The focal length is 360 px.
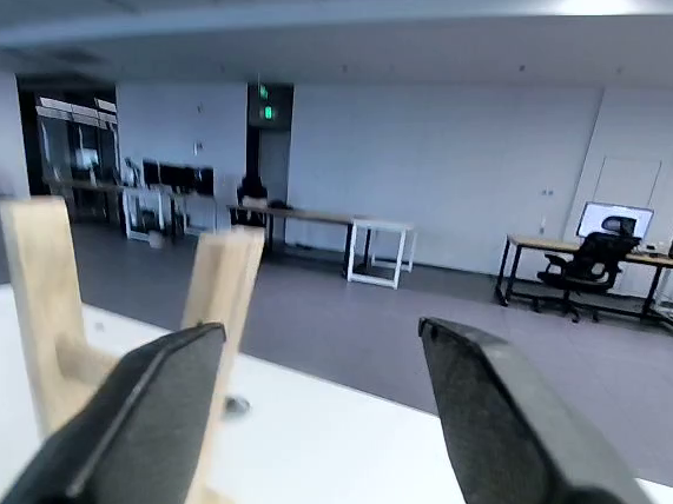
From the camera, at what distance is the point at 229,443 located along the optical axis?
13.80 inches

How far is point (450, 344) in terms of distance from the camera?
80 mm

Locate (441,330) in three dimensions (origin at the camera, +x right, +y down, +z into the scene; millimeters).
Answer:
(26, 19, 87)

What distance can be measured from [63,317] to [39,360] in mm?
26

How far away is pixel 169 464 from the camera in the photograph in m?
0.066

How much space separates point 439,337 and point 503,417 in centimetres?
3.0

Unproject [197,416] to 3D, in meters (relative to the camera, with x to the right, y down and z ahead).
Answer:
(-0.032, 0.038, 0.079)

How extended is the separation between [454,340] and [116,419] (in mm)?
66

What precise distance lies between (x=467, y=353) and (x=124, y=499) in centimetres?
6.6

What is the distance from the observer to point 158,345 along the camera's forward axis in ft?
0.242

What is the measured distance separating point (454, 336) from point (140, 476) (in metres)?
0.066

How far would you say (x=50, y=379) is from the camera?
7.67 inches

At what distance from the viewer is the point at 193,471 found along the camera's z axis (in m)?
0.078

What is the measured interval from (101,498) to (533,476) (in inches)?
2.51

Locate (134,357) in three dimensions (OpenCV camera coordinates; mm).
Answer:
(-40, 21, 70)

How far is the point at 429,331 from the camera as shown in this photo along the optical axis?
94 mm

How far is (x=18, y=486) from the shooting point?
4.5cm

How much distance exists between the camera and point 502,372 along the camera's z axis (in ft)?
0.208
